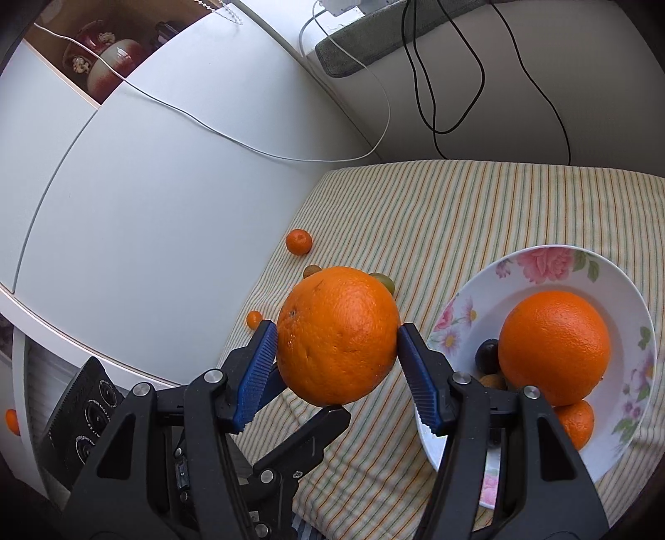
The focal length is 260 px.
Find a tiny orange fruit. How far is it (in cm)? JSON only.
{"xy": [299, 241], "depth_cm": 35.0}
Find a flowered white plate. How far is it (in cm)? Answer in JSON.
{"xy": [474, 315], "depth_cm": 15.9}
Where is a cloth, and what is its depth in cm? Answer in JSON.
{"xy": [426, 224], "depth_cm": 25.2}
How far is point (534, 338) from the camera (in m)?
0.094
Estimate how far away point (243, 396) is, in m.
0.069
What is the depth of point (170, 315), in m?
0.330
